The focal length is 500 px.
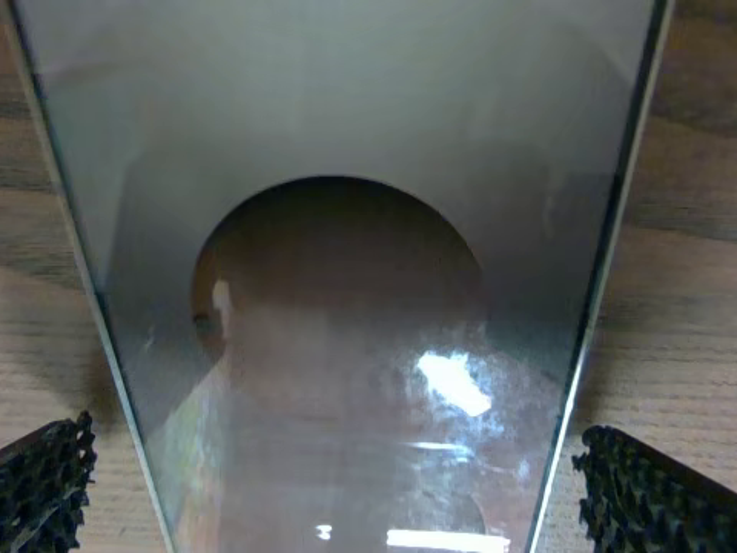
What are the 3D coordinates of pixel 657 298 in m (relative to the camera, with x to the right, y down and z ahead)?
(0.050, 0.004, 0.087)

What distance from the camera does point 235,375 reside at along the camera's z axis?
0.293 ft

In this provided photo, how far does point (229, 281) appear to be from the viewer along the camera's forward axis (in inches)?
3.15

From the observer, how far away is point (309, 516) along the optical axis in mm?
106

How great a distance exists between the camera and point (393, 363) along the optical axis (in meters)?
0.089

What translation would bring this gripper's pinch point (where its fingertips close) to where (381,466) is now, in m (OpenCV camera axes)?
(0.007, 0.004, 0.005)

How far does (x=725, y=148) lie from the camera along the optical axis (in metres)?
0.075

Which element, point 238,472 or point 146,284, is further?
point 238,472

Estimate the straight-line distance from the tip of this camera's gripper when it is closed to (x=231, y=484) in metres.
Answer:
0.026

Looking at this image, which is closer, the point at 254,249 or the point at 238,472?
the point at 254,249

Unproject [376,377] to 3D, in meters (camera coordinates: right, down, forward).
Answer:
(0.001, 0.018, 0.090)

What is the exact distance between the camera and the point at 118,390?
0.297ft

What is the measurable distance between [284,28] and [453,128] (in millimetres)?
26

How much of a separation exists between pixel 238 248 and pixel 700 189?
0.236ft

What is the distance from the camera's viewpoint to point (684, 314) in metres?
0.089

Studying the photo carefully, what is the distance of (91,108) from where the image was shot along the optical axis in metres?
0.066

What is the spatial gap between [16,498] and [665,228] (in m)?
0.109

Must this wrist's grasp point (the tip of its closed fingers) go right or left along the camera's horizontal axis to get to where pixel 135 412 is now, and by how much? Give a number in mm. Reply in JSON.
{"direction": "left", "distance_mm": 39}

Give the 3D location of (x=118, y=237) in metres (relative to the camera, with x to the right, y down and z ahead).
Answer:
(-0.039, -0.006, 0.076)

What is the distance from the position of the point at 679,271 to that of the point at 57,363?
0.113 meters

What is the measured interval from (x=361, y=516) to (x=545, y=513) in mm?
42

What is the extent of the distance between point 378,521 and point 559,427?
1.70 inches

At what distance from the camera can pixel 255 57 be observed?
0.063 m
